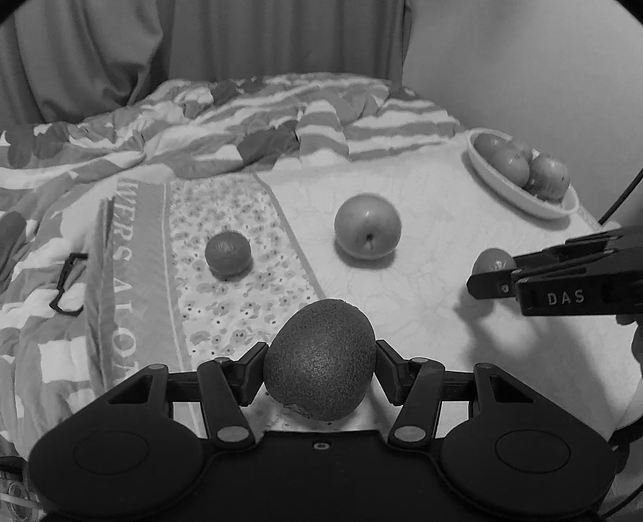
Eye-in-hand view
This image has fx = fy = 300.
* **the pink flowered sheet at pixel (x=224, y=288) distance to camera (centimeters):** 22.5
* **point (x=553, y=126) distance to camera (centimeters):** 65.9
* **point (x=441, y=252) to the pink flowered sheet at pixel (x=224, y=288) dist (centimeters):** 19.5
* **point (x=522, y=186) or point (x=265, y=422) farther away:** point (x=522, y=186)
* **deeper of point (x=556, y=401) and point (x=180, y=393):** point (x=556, y=401)
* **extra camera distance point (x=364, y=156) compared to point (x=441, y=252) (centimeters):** 43.4
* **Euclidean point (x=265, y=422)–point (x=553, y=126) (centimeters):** 109.7
